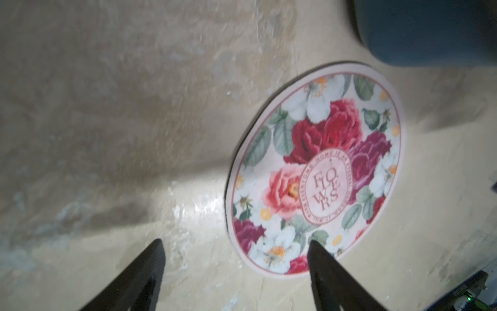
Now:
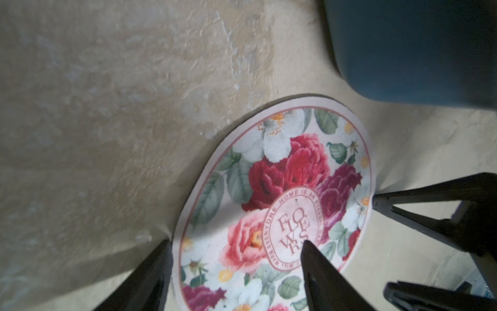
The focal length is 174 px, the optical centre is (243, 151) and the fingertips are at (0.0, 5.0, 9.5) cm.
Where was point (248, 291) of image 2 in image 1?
[283, 235]
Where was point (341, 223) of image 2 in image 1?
[368, 187]
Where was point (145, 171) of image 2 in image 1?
[181, 124]
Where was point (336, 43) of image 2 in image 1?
[359, 9]
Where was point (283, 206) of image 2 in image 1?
[318, 165]
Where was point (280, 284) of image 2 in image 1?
[310, 236]
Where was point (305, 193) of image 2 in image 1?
[338, 154]
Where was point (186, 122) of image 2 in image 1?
[216, 82]
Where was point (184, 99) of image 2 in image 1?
[215, 60]
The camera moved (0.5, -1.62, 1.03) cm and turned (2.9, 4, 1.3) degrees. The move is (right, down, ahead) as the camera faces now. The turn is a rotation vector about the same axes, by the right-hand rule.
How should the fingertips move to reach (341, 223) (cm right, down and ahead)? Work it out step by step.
In image 1: (368, 187)
Lens distortion: small, but non-square pixels can throw off triangulation
Estimated depth ≈ 14.4 cm
Right of the camera ≈ 8.1 cm
Down from the camera ≈ 5.5 cm
Offset = (right, down, depth) - fingertips = (8.1, 5.5, 14.4) - (0.0, 5.0, 9.5) = (8.1, 0.5, 4.9) cm
Between the fingers? no
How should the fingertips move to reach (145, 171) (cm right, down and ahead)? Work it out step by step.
In image 1: (181, 124)
Lens distortion: small, but non-square pixels can throw off triangulation
Estimated depth ≈ 7.8 cm
Right of the camera = (x - centre x) · depth / focal length = (145 - 243) · 7.8 / 174 = -4.4 cm
Down from the camera = (y - centre y) · depth / focal length = (171 - 151) · 7.8 / 174 = 0.9 cm
Offset = (right, down, depth) - fingertips = (-4.4, 0.9, 7.8) - (0.0, 5.0, 9.5) = (-4.4, -4.1, -1.7) cm
Between the fingers? no
